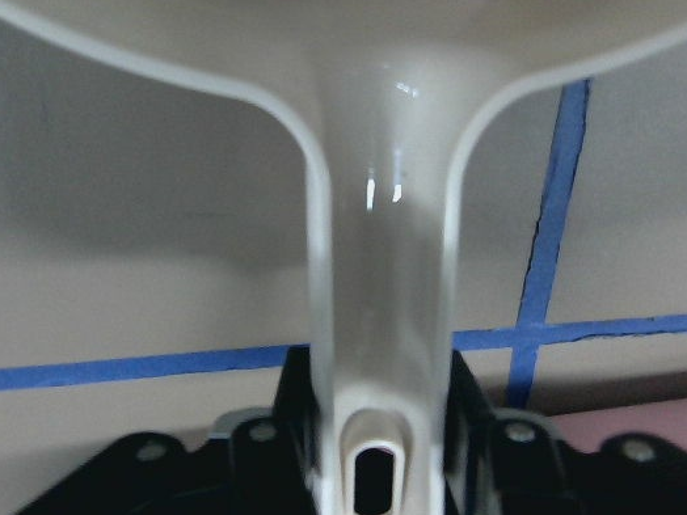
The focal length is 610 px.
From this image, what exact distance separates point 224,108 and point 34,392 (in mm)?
119

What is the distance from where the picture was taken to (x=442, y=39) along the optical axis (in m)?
0.14

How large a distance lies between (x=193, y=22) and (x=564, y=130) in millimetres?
115

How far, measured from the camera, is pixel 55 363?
0.658ft

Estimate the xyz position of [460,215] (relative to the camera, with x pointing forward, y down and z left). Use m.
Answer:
(0.195, -0.013, -0.038)

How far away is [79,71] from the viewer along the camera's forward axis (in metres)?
0.16

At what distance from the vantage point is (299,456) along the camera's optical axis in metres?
0.10

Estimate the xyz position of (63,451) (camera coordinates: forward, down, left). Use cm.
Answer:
(21.9, 7.0, 10.1)

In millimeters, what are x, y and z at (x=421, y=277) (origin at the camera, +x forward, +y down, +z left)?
(134, 4, -17)

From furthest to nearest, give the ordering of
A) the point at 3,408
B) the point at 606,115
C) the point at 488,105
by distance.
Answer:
the point at 3,408 > the point at 606,115 > the point at 488,105

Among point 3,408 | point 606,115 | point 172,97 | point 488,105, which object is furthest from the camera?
point 3,408

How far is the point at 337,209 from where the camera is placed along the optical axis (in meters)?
0.14

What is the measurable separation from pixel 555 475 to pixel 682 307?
0.537ft

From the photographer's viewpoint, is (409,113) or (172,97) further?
(172,97)

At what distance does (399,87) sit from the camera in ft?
0.45

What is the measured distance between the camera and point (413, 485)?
13.7 cm

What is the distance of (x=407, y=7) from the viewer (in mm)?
145

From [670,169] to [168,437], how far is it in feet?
0.58

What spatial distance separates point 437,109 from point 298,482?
8.4cm

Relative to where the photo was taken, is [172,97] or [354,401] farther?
[172,97]

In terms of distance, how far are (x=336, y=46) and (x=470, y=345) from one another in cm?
12.4

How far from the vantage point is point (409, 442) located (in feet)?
0.45

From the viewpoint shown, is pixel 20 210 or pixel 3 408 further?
pixel 3 408
